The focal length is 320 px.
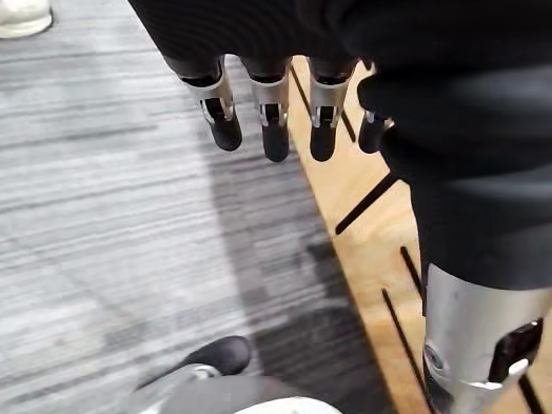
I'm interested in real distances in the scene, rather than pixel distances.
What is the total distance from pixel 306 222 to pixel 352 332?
249mm

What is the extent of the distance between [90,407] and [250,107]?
68.1cm

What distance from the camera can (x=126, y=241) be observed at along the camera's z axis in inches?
24.51

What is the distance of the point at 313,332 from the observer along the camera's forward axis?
602 millimetres

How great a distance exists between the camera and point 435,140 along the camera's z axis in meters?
0.058

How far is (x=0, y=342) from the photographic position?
53.7cm

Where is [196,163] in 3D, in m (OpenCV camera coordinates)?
(-0.170, -0.092, 0.721)

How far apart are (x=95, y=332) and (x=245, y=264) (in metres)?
0.275

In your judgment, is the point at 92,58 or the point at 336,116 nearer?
the point at 336,116

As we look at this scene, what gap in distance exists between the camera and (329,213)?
70.0cm

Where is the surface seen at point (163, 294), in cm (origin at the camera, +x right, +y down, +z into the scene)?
(-20.4, 16.1, 59.5)

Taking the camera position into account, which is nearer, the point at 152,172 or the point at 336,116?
the point at 336,116

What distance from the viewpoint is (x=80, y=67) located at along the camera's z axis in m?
0.795

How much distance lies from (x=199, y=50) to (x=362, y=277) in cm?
59.0

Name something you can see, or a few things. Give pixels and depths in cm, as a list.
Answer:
- grey striped floor (78, 202): 64.5 cm

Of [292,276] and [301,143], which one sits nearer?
[292,276]

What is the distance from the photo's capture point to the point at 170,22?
8.5 cm

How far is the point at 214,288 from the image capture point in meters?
0.608
